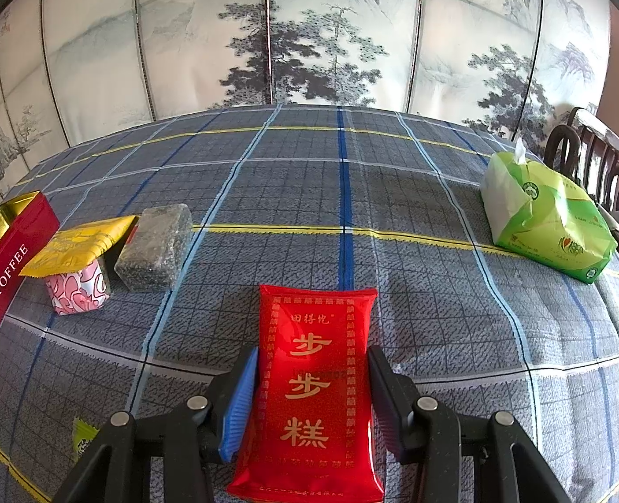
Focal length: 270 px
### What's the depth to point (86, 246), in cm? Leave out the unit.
12.6

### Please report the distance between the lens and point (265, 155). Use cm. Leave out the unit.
27.9

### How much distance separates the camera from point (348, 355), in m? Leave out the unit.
0.109

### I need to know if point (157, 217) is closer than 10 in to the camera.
yep

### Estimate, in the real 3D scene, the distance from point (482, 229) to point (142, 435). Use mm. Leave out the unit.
257

